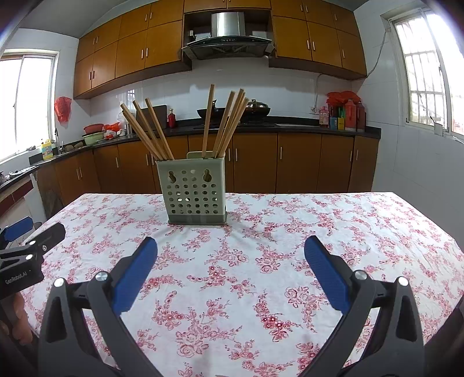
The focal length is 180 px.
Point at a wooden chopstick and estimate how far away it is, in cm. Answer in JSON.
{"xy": [170, 155], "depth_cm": 30.6}
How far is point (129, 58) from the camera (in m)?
1.274
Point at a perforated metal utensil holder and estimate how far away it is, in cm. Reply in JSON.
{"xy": [192, 182], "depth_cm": 33.0}
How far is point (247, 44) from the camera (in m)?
1.253
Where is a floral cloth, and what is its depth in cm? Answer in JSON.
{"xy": [231, 300], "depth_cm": 19.8}
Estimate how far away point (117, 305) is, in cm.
5.4
